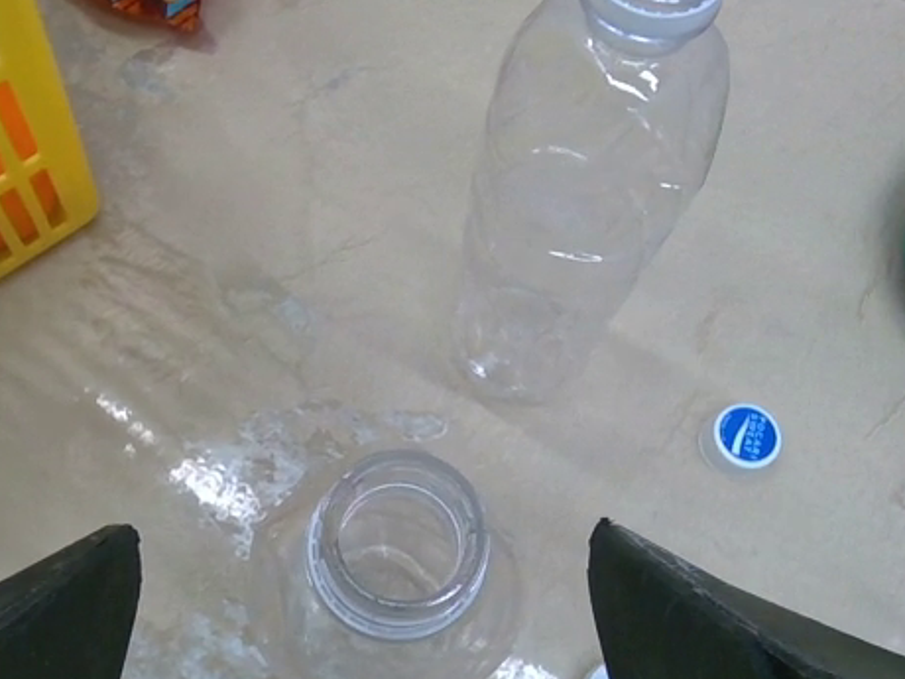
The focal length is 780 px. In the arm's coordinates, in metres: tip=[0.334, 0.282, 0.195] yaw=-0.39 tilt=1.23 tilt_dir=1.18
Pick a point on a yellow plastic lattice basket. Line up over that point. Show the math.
Yellow plastic lattice basket: at (48, 124)
Spot straight below the gripper: (366, 643)
Offset right in the picture ≈ -0.120 m
Offset up in the picture ≈ 0.182 m
Picture right, in the arm's axes = (cos(yaw), sin(yaw)) = (cos(-0.39), sin(-0.39)) = (0.925, -0.380)
Picture up, in the arm's axes = (-sin(yaw), cos(yaw)) = (0.380, 0.925)
Move = offset right × picture right + offset up × picture up = -0.120 × (0.925, -0.380) + 0.182 × (0.380, 0.925) = (-0.042, 0.214) m
Goal = tip + move = (0.334, 0.282) + (-0.042, 0.214) = (0.292, 0.496) m
Length of the move = √((-0.042)² + 0.214²) = 0.218 m
Lined up before moving (within 0.02 m)? 0.218 ≥ 0.02, so no
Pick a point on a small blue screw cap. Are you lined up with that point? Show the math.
Small blue screw cap: at (744, 435)
Spot straight below the gripper: (366, 643)
Offset right in the picture ≈ 0.162 m
Offset up in the picture ≈ 0.085 m
Picture right, in the arm's axes = (cos(yaw), sin(yaw)) = (cos(-0.39), sin(-0.39)) = (0.925, -0.380)
Picture up, in the arm's axes = (-sin(yaw), cos(yaw)) = (0.380, 0.925)
Move = offset right × picture right + offset up × picture up = 0.162 × (0.925, -0.380) + 0.085 × (0.380, 0.925) = (0.182, 0.017) m
Goal = tip + move = (0.334, 0.282) + (0.182, 0.017) = (0.516, 0.299) m
Length of the move = √(0.182² + 0.017²) = 0.183 m
Lined up (within 0.02 m)? 0.183 ≥ 0.02, so no
